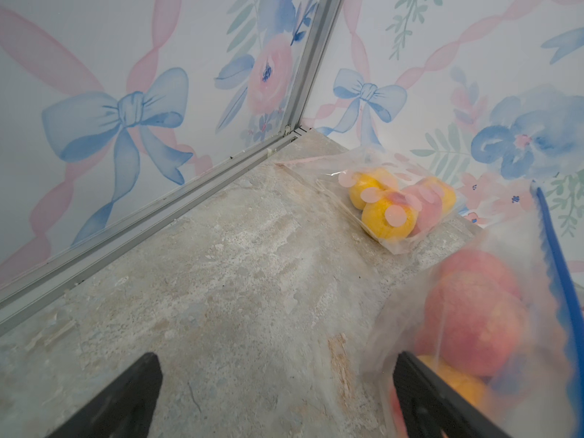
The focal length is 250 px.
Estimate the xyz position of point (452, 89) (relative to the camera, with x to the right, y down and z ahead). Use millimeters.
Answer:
(278, -210, 445)

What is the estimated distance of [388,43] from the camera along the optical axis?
45.2 cm

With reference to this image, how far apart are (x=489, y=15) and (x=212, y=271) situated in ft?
1.712

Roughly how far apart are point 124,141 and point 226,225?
0.417 ft

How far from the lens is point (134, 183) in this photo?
271 millimetres

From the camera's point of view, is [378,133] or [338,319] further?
[378,133]

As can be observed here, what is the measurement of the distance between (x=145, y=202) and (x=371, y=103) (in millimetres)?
447

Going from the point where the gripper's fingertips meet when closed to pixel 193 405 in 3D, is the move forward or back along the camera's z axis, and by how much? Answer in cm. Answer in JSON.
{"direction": "forward", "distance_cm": 6.3}

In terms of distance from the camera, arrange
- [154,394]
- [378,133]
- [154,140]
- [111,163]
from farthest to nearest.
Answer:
1. [378,133]
2. [154,140]
3. [111,163]
4. [154,394]

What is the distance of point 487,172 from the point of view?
0.476 meters

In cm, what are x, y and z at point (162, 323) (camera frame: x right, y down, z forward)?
(-10.1, 7.6, 18.4)

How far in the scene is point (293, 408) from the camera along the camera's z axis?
17.5 cm

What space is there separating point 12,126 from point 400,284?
36.9 centimetres

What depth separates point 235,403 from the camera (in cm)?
16.6

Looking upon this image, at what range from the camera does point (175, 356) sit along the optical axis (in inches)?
6.78

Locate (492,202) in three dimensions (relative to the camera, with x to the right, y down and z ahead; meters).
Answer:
(0.384, -0.030, 0.493)

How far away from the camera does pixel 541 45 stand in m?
0.381

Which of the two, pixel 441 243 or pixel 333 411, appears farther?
pixel 441 243

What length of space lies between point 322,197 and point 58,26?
0.299m

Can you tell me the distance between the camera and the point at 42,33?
0.149 metres

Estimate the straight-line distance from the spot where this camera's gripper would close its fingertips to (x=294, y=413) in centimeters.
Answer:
11.2

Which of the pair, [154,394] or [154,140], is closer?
[154,394]

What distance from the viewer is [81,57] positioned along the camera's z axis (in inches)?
6.84

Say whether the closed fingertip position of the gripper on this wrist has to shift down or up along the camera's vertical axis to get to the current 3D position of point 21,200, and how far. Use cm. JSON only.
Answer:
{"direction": "up", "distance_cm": 6.6}

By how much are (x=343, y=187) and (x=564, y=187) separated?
386 mm

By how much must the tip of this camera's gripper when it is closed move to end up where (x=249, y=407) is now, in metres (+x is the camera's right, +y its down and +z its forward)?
(-0.025, 0.071, 0.073)

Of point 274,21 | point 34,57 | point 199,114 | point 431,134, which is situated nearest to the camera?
point 34,57
